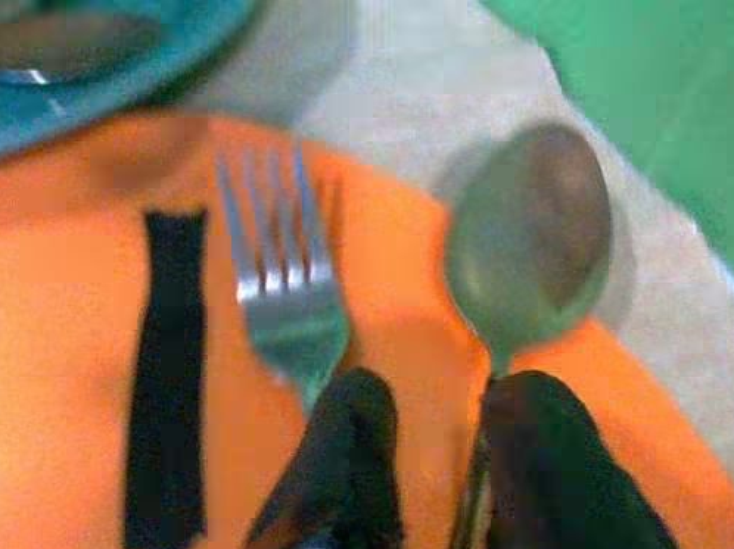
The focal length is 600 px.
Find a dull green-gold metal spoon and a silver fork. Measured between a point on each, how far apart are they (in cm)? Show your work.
Dull green-gold metal spoon: pixel (532, 228), depth ≈ 14.0 cm
Silver fork: pixel (289, 298), depth ≈ 14.2 cm
Gap in the image plane ≈ 5.9 cm
Depth gap = 14.2 - 14.0 = 0.2 cm
Straight-line distance = √(gap in the image plane² + depth gap²) = √(5.9² + 0.2²) = 5.9 cm
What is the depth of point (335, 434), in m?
0.079
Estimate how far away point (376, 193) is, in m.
0.163
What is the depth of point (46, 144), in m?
0.149
